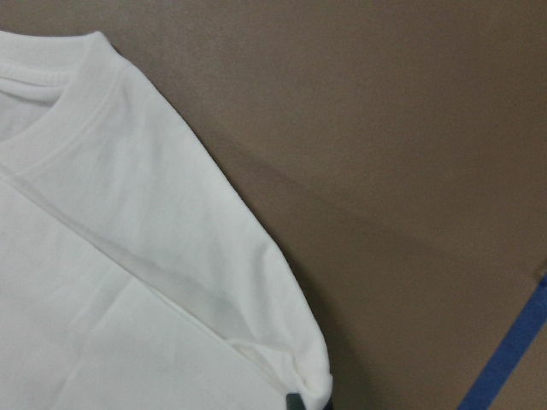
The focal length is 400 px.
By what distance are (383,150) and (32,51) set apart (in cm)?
19.6

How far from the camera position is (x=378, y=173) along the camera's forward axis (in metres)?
0.18

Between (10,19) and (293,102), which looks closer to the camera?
(293,102)

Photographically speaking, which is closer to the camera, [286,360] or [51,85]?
[286,360]

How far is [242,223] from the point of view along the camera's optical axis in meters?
0.19

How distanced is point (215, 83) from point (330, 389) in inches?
5.87

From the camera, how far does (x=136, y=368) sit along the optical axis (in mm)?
196

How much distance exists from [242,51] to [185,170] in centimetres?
6.6

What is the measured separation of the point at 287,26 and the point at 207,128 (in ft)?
0.21

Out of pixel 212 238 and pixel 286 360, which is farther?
pixel 212 238

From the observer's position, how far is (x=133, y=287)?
0.653 ft

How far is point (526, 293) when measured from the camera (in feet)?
0.55

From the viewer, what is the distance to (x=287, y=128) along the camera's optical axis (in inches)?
7.51

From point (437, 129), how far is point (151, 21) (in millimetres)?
154

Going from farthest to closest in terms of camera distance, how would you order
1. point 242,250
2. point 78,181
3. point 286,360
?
point 78,181, point 242,250, point 286,360

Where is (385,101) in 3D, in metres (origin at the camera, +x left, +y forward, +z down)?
(-0.052, 0.183, -0.048)

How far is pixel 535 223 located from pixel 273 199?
0.11m

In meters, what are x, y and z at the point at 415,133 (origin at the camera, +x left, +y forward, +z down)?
(-0.064, 0.180, -0.032)

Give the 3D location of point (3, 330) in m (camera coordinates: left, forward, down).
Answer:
(0.146, 0.212, 0.069)

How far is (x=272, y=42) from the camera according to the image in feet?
0.64

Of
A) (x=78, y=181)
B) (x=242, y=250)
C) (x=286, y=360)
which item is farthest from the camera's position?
(x=78, y=181)

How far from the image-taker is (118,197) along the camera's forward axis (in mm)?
204

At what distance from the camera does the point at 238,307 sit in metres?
0.19
